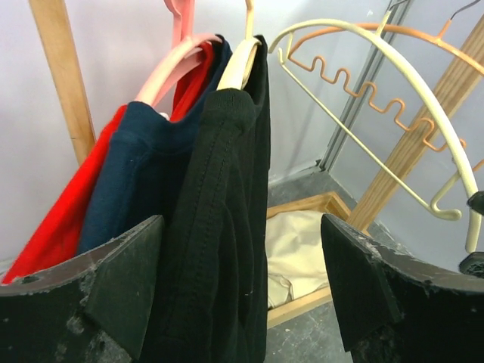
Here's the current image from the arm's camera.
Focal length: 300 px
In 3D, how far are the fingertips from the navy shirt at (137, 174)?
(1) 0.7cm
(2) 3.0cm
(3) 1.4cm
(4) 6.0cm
4

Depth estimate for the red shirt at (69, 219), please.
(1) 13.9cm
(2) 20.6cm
1

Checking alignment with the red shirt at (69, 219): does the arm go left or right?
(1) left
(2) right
1

